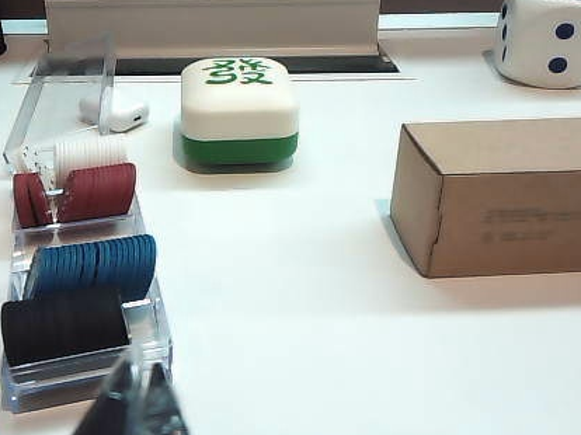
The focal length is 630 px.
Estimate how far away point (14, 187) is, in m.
0.386
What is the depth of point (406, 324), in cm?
32.9
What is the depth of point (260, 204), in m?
0.430
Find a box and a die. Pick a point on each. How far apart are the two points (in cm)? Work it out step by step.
Box: at (498, 195), depth ~ 34.0 cm
Die: at (555, 25), depth ~ 56.9 cm
Gap in the image plane ~ 20.2 cm
Depth gap = 56.9 - 34.0 = 22.9 cm
Total distance = sqrt(gap in the image plane**2 + depth gap**2) = sqrt(20.2**2 + 22.9**2) = 30.5 cm
